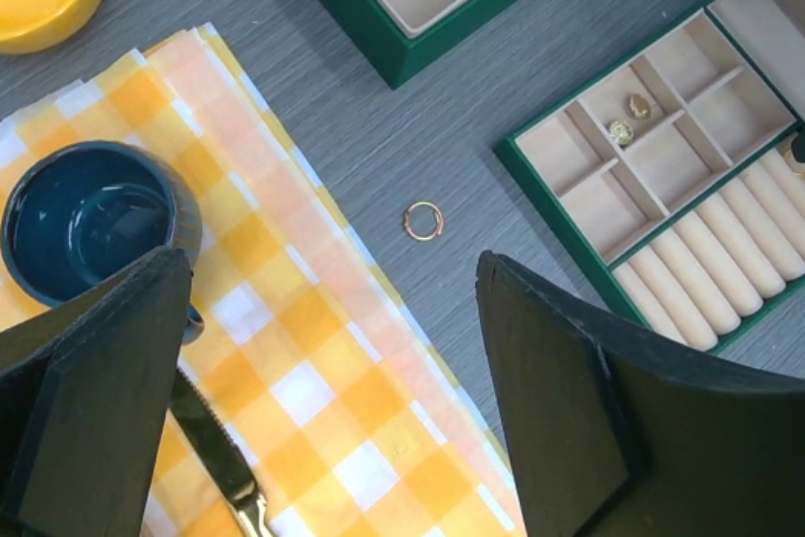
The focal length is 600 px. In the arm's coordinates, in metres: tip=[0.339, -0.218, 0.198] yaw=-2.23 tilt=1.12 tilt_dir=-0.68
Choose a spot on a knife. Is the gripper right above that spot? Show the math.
Knife: at (212, 444)
Where the gripper would land: (323, 303)
Error right in the image ≈ -0.056 m
Error up in the image ≈ -0.070 m
Image right, in the arm's axes = (cos(yaw), sin(yaw)) = (cos(-2.23), sin(-2.23)) = (-0.612, -0.790)
Image up, in the arm's axes = (-sin(yaw), cos(yaw)) = (0.790, -0.612)
Move = error right × image right + error up × image up = -0.056 × (-0.612, -0.790) + (-0.070) × (0.790, -0.612) = (-0.021, 0.087) m
New position = tip + move = (0.339, -0.218) + (-0.021, 0.087) = (0.318, -0.131) m
Distance to move = √((-0.021)² + 0.087²) = 0.089 m
Lined up (within 0.02 m)? 0.089 ≥ 0.02, so no
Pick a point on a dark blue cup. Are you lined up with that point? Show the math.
Dark blue cup: at (95, 203)
Where the gripper would land: (323, 303)
Error right in the image ≈ -0.122 m
Error up in the image ≈ 0.052 m
Image right, in the arm's axes = (cos(yaw), sin(yaw)) = (cos(-2.23), sin(-2.23)) = (-0.612, -0.790)
Image up, in the arm's axes = (-sin(yaw), cos(yaw)) = (0.790, -0.612)
Move = error right × image right + error up × image up = -0.122 × (-0.612, -0.790) + 0.052 × (0.790, -0.612) = (0.116, 0.065) m
New position = tip + move = (0.339, -0.218) + (0.116, 0.065) = (0.455, -0.153) m
Distance to move = √(0.116² + 0.065²) = 0.133 m
Lined up (within 0.02 m)? 0.133 ≥ 0.02, so no
